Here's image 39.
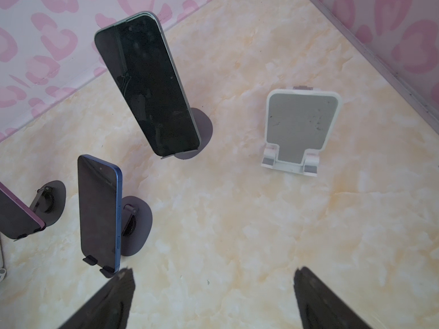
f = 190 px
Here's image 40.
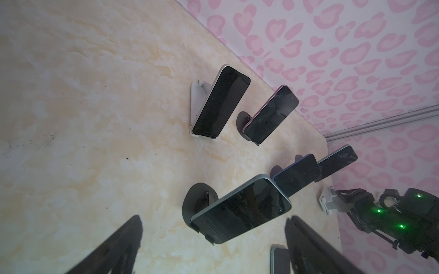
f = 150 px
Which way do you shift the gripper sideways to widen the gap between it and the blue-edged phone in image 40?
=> left
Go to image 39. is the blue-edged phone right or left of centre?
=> left
